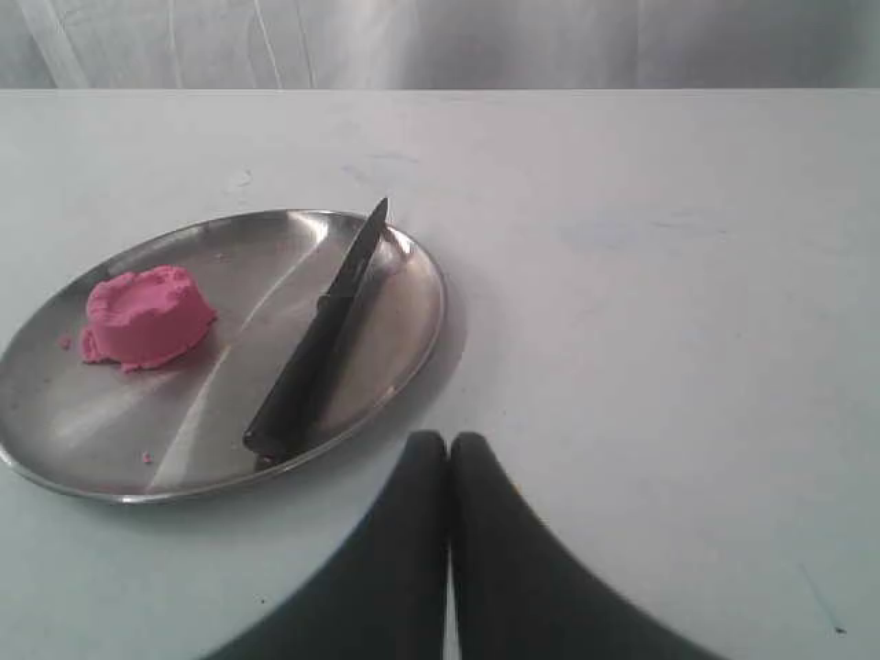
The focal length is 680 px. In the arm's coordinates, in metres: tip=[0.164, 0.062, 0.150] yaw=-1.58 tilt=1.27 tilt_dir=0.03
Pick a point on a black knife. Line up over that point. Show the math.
Black knife: pixel (318, 344)
Spot straight below the gripper: below the picture
Offset right in the picture ≈ -0.085 m
Offset up in the picture ≈ 0.218 m
Picture right, in the arm's axes = (cos(yaw), sin(yaw)) = (cos(-1.58), sin(-1.58)) = (-0.009, -1.000)
Picture up, in the arm's axes = (-sin(yaw), cos(yaw)) = (1.000, -0.009)
Move = offset right × picture right + offset up × picture up = -0.085 × (-0.009, -1.000) + 0.218 × (1.000, -0.009) = (0.219, 0.083) m
New position = tip + move = (0.164, 0.062) + (0.219, 0.083) = (0.383, 0.145) m
Length of the move = √(0.219² + 0.083²) = 0.234 m
Lined up before the move (within 0.02 m)? 0.234 ≥ 0.02, so no
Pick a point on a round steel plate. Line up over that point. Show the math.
Round steel plate: pixel (413, 275)
Spot straight below the gripper: below the picture
Offset right in the picture ≈ -0.035 m
Offset up in the picture ≈ 0.302 m
Picture right, in the arm's axes = (cos(yaw), sin(yaw)) = (cos(-1.58), sin(-1.58)) = (-0.009, -1.000)
Picture up, in the arm's axes = (-sin(yaw), cos(yaw)) = (1.000, -0.009)
Move = offset right × picture right + offset up × picture up = -0.035 × (-0.009, -1.000) + 0.302 × (1.000, -0.009) = (0.302, 0.032) m
New position = tip + move = (0.164, 0.062) + (0.302, 0.032) = (0.466, 0.094) m
Length of the move = √(0.302² + 0.032²) = 0.304 m
Lined up before the move (within 0.02 m)? 0.304 ≥ 0.02, so no
